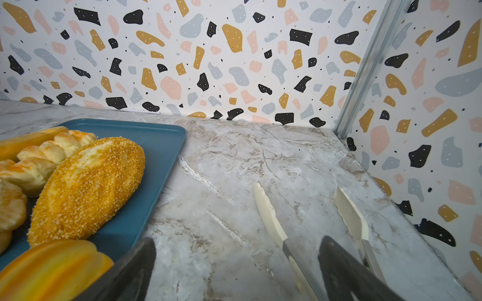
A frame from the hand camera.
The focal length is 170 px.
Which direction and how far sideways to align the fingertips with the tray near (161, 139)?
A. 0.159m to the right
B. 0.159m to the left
B
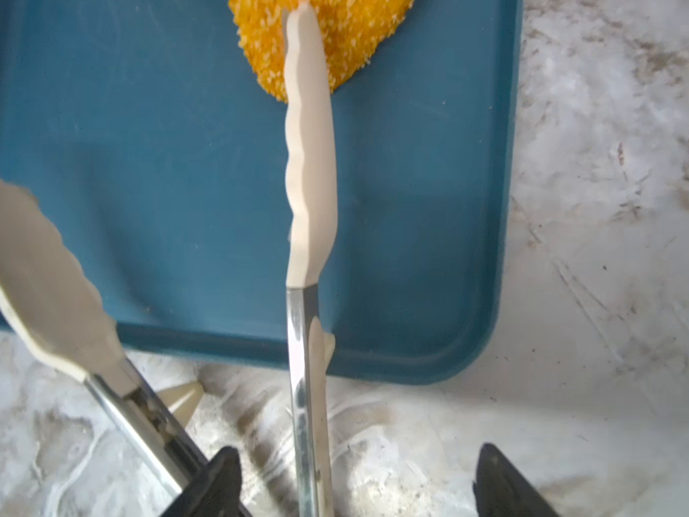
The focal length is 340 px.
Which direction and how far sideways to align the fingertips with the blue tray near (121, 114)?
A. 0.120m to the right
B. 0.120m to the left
B
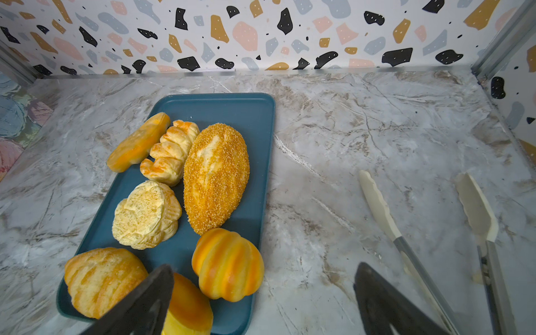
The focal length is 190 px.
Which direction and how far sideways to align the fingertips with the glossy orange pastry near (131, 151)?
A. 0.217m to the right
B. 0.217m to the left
B
